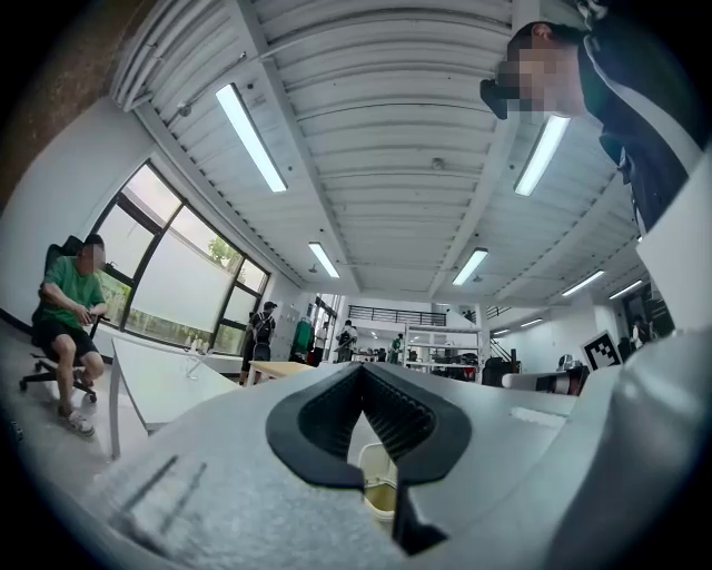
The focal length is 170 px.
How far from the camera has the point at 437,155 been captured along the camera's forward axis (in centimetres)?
133.9

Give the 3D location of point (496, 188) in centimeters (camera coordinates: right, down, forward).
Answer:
(158.0, -104.1, 145.8)

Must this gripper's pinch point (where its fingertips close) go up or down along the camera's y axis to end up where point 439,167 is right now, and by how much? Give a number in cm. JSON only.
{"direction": "up", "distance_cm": 118.5}

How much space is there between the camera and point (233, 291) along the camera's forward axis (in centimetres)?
297.9

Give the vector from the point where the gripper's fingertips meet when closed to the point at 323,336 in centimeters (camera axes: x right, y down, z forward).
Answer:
(-108.8, 170.1, 483.0)

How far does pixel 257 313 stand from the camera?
271.9 centimetres

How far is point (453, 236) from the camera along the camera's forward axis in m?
2.330

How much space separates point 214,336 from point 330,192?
10.744 ft

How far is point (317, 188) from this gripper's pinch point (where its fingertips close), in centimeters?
208.5

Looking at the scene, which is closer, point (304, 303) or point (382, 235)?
point (382, 235)

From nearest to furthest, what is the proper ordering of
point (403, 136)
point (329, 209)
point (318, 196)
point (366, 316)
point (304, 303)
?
point (403, 136), point (318, 196), point (329, 209), point (304, 303), point (366, 316)

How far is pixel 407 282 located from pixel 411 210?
225.9 centimetres

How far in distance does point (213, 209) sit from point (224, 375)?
9.632ft

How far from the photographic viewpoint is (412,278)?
3.834 metres

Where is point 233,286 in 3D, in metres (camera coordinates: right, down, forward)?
(-2.547, 0.144, 2.955)

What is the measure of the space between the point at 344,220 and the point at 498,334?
759.6cm

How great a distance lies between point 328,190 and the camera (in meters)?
1.974

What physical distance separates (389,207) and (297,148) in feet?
4.253

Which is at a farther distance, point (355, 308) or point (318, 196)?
point (355, 308)

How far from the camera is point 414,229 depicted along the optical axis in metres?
2.381

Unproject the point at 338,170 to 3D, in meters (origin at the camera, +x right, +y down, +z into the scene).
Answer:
(-0.223, -1.234, 1.706)

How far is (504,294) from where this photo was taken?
11.349 ft

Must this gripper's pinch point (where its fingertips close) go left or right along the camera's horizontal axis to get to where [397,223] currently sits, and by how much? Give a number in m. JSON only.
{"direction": "right", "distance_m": 0.559}

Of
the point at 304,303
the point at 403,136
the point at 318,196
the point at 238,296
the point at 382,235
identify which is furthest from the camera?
the point at 304,303

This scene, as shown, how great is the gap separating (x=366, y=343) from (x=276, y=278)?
4422 millimetres

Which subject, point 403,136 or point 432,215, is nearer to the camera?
point 403,136

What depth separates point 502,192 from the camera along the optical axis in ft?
4.811
